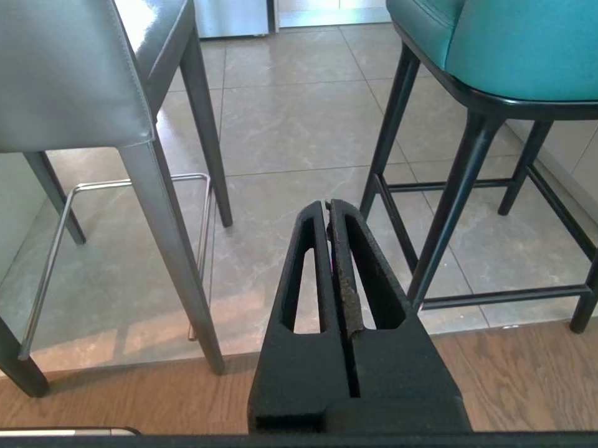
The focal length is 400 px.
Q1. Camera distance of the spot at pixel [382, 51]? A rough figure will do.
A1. 192 cm

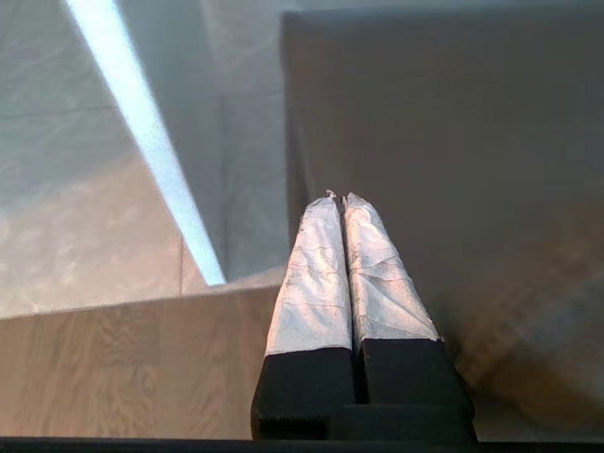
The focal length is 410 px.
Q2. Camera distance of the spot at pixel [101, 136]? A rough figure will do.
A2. 112 cm

